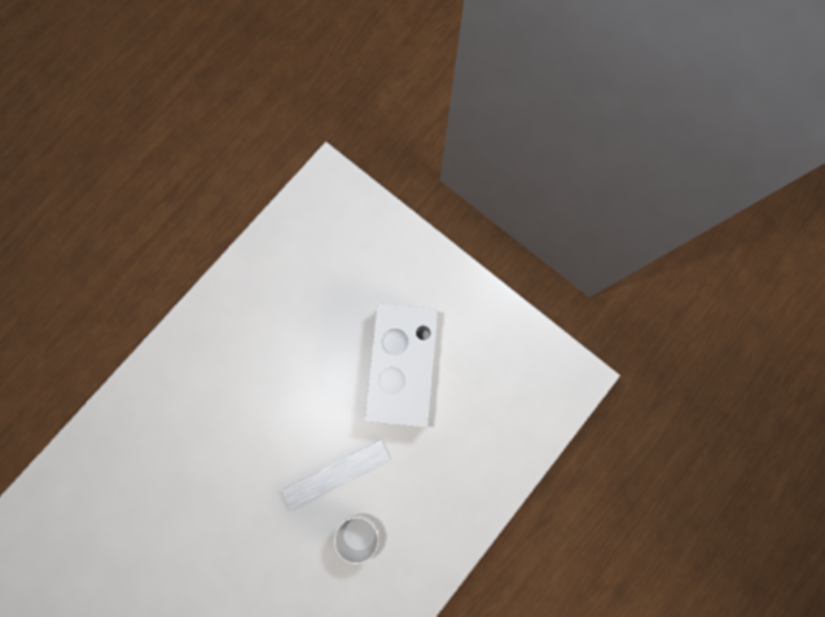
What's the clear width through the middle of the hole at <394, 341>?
3.4 centimetres
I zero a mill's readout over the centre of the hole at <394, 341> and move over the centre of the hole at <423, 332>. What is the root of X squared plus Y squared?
3.7 centimetres
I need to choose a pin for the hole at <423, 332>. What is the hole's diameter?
1.9 centimetres
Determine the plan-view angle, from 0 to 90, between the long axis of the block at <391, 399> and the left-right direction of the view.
85 deg
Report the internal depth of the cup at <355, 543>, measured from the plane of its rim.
3.7 centimetres
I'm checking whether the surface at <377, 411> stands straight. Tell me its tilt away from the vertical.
90 deg
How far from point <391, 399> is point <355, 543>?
18.9 centimetres
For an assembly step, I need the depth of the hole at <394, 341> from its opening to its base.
1.0 centimetres
